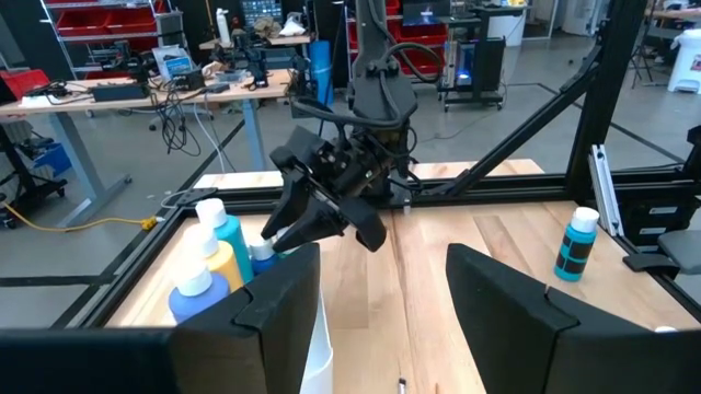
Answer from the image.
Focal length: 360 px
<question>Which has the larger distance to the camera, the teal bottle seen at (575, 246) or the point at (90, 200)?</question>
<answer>The farther one is the point at (90, 200).</answer>
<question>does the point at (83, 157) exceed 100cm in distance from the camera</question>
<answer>Yes</answer>
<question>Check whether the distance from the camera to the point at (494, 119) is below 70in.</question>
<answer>No</answer>
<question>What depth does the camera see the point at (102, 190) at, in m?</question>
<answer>I'd say 2.550m.</answer>
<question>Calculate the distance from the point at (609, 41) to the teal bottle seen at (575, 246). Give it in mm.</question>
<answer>The distance is about 307mm.</answer>
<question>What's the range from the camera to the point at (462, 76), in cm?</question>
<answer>It's 398.0cm away.</answer>
